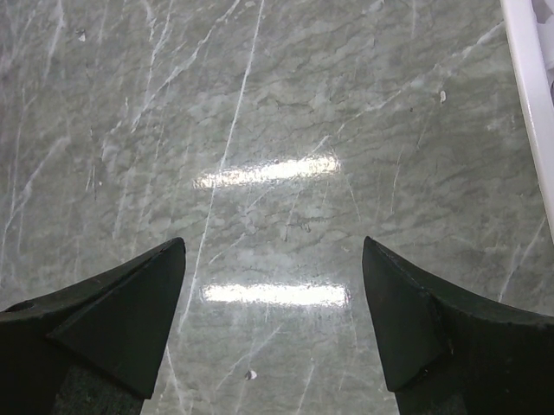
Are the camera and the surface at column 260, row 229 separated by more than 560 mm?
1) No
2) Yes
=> 1)
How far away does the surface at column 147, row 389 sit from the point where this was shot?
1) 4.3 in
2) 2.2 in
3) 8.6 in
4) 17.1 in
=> 1)
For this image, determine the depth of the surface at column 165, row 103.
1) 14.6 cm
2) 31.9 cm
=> 2)
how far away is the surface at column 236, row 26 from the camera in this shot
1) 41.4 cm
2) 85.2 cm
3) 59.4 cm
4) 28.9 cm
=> 4)
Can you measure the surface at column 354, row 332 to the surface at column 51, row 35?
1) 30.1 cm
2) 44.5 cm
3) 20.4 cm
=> 2)
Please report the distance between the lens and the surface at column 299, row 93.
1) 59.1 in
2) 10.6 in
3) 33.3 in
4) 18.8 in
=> 2)
